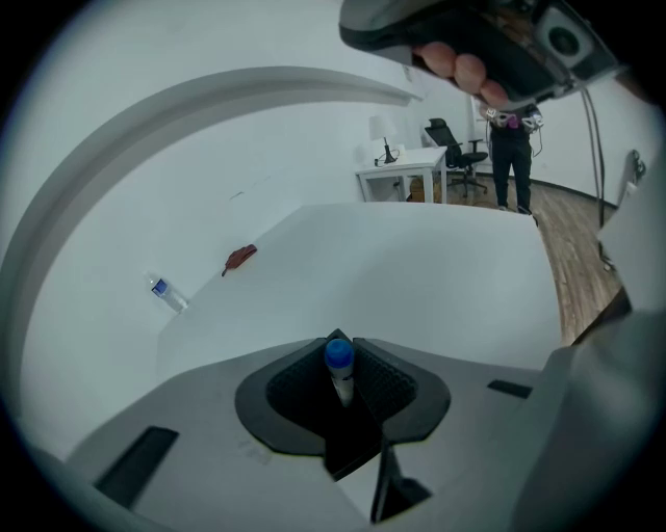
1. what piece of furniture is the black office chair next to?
the black office chair is next to a small white desk.
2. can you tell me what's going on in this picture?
a fisheye view from a gripper holding a small blue-topped item over a white table, with a person standing in the background of a white-walled room.
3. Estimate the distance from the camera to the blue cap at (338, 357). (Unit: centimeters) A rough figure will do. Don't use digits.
nine centimetres
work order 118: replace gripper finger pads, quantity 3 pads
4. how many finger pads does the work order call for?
it calls for 3 pads.
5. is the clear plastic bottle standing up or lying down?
lying down
